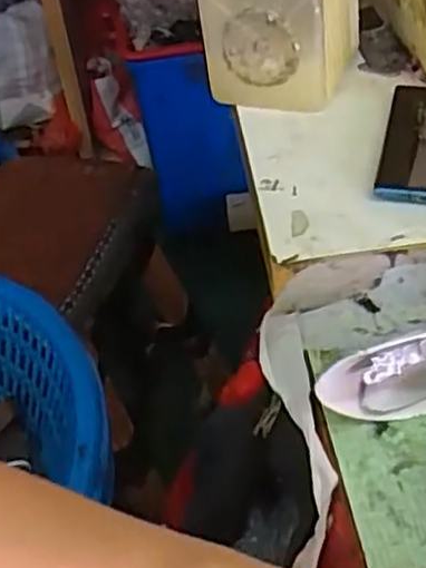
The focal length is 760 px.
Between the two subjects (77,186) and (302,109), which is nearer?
(302,109)

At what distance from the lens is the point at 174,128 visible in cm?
158.8

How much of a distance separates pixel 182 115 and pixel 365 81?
3.064ft

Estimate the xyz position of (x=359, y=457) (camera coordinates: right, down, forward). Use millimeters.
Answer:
(78, 91, 412)

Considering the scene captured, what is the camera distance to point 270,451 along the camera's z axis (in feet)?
1.58

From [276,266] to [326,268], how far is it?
33 mm

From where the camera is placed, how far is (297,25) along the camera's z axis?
0.58m

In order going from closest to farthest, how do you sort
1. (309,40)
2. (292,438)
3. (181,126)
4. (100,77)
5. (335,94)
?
(292,438) < (309,40) < (335,94) < (181,126) < (100,77)

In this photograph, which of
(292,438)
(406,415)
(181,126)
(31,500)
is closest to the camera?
(31,500)

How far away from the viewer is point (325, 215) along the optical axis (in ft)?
1.73

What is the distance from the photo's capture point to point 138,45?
5.144 ft

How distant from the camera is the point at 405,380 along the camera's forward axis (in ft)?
1.36

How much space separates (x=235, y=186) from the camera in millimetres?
1616

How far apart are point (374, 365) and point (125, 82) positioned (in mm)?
1431

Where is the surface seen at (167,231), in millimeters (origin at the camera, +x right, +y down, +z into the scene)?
(-99, -118, 1680)

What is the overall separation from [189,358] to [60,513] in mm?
1020

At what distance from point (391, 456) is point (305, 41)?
33.0cm

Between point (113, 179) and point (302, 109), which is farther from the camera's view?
point (113, 179)

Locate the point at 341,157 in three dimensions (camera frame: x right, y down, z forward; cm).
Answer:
(9.7, -9.5, 56.5)

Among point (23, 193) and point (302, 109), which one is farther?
point (23, 193)

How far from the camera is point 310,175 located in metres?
0.56

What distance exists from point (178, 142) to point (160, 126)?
0.05 meters

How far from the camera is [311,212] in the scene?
53.4 centimetres
